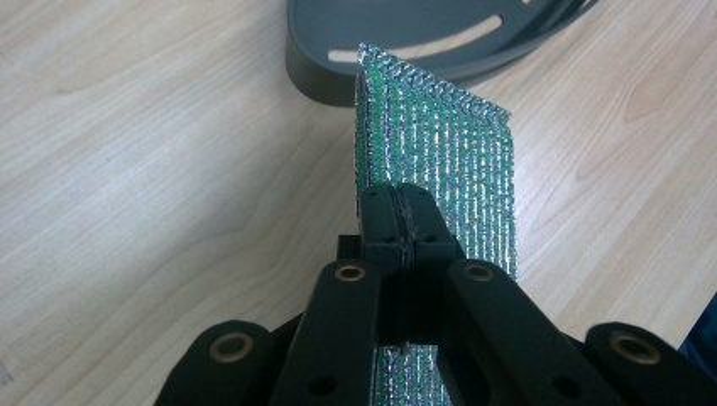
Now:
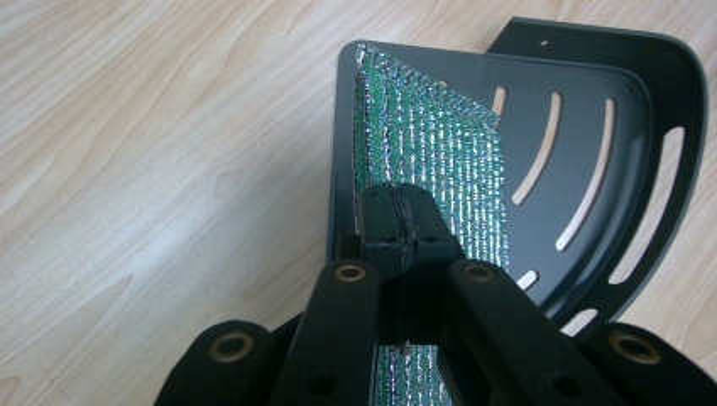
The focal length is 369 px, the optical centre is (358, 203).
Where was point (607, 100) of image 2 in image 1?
out of view
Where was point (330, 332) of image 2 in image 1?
on the gripper
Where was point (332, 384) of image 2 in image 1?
on the gripper
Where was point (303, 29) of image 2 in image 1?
out of view
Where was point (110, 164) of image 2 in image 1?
out of view
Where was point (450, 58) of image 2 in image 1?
out of view
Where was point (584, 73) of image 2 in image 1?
out of view
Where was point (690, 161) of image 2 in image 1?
out of view
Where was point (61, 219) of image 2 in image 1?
out of view
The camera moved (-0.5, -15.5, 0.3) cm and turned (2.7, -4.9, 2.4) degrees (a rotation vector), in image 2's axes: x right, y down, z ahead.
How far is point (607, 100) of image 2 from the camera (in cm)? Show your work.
Match in image 1: out of view, so can't triangulate
Depth ≈ 25.6 cm
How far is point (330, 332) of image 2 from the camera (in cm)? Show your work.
Match in image 1: it moves with the camera, so can't triangulate
Depth ≈ 5.8 cm
